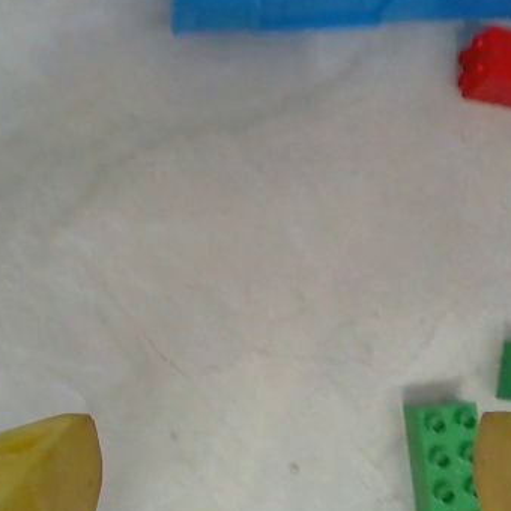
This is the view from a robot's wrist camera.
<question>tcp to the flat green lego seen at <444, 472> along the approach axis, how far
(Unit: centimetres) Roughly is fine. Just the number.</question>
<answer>13</answer>
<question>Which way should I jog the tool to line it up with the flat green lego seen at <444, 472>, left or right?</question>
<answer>right</answer>
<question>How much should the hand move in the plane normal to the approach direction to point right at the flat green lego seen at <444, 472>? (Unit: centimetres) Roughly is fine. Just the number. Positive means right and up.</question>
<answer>8, -16</answer>
